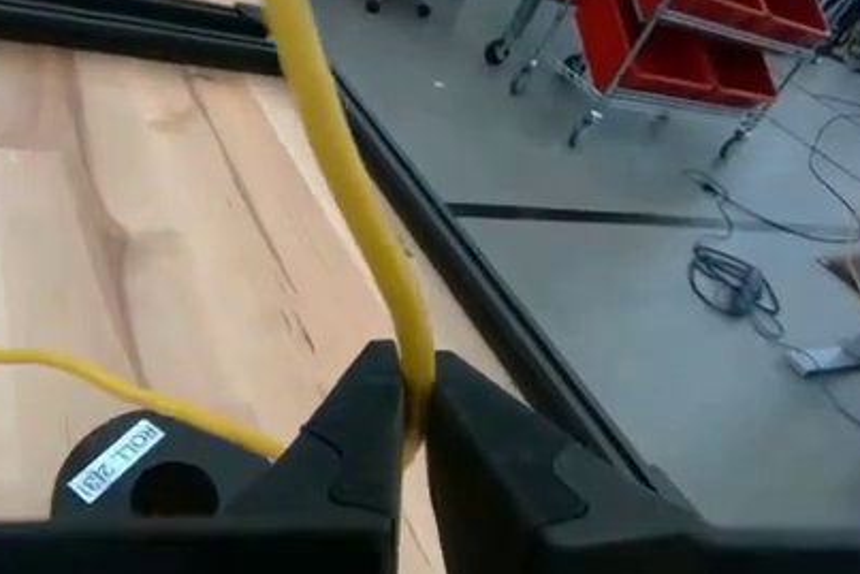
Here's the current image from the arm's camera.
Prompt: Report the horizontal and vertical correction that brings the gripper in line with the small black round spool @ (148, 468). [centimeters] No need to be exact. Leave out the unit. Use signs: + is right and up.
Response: -7, -8

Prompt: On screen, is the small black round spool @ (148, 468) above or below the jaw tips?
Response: below

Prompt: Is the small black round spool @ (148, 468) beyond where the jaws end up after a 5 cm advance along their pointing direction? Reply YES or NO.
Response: YES

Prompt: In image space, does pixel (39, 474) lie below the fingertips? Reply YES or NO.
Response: YES

